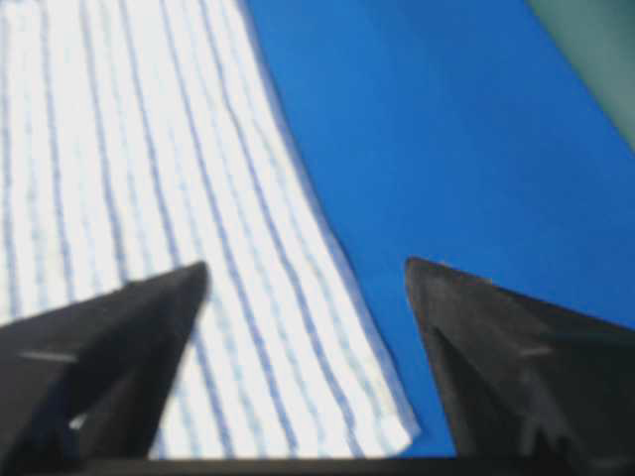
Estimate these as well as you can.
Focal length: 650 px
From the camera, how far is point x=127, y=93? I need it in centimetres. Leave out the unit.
40.1
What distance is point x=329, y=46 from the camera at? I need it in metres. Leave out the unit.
0.439
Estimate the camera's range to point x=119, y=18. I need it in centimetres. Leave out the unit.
44.6
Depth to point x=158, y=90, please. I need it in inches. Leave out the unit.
15.9
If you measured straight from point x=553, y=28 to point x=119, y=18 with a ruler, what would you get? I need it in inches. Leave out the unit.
11.8
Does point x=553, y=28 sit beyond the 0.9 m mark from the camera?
No.
